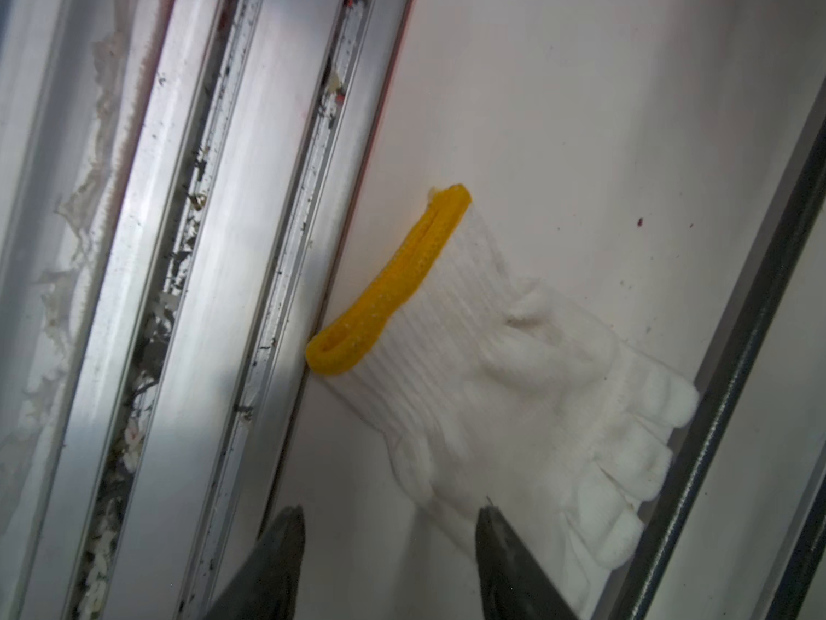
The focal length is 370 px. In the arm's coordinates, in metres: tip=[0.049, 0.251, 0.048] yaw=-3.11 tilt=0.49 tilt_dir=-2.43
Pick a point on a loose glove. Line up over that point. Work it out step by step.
Loose glove: pixel (513, 387)
Spot straight below the gripper: (345, 445)
Gap right in the picture ≈ 0.069 m
Gap up in the picture ≈ 0.014 m
Picture right, in the arm's axes = (cos(yaw), sin(yaw)) = (cos(-3.11), sin(-3.11)) = (-1.000, -0.032)
Picture up, in the arm's axes = (-sin(yaw), cos(yaw)) = (0.032, -1.000)
Move = gap right × picture right + gap up × picture up = 0.069 × (-1.000, -0.032) + 0.014 × (0.032, -1.000) = (-0.069, -0.016) m
New position = tip + move = (0.049, 0.251) + (-0.069, -0.016) = (-0.020, 0.235) m
Length of the move = √((-0.069)² + (-0.016)²) = 0.071 m
Lined up to begin with (within 0.02 m)? 0.071 ≥ 0.02, so no
